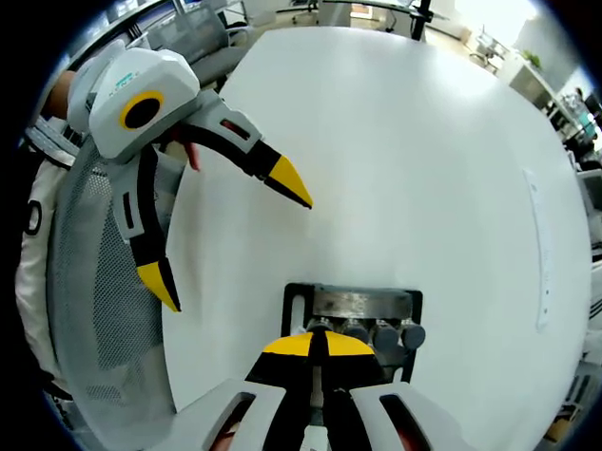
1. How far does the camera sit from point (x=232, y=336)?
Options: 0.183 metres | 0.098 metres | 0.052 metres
0.183 metres
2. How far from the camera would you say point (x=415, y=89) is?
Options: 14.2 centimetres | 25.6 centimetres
25.6 centimetres
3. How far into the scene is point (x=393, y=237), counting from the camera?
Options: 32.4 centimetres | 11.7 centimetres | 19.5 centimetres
19.5 centimetres
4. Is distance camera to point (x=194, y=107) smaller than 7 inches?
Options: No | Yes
Yes
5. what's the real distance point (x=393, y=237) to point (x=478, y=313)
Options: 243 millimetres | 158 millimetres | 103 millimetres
158 millimetres
